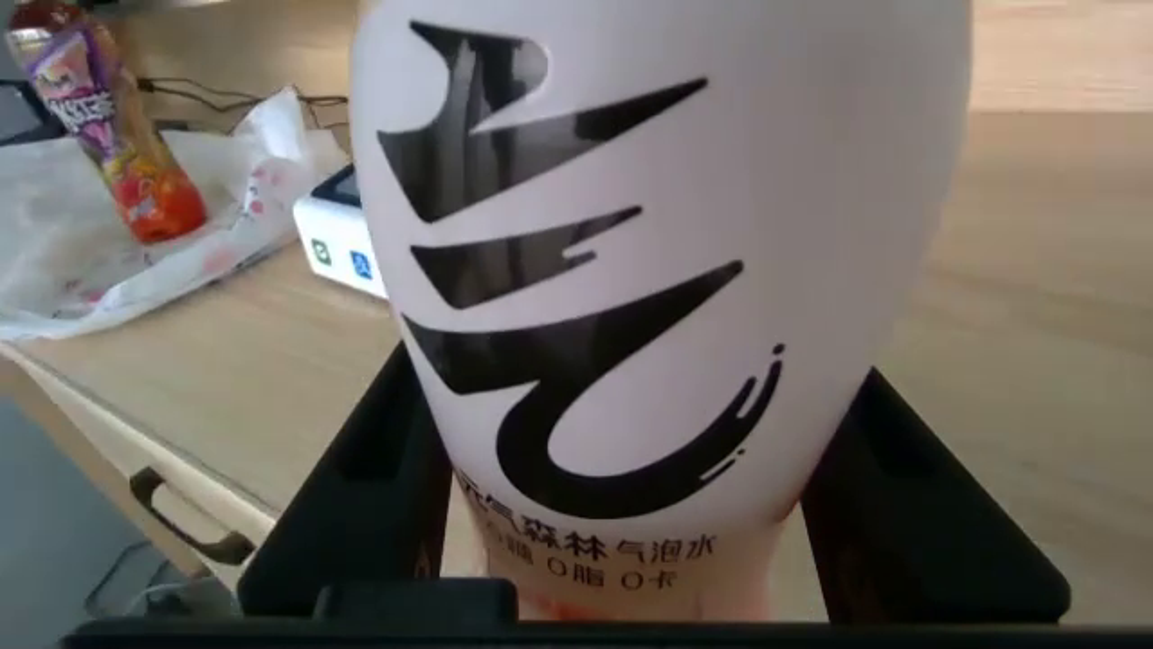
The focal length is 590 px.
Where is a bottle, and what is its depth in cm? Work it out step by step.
Location: (62, 44)
Opposite edges: (76, 136), (138, 96)
Size in pixels = √((138 − 76)² + (136 − 96)²) = 74 px
True size ≈ 5.7 cm
Distance from the camera = focal length × true size ÷ size in pixels = 590 × 5.7 ÷ 74 = 45.4 cm
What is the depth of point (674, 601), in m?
0.089
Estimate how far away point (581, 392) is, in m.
0.068
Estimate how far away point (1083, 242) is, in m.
0.319
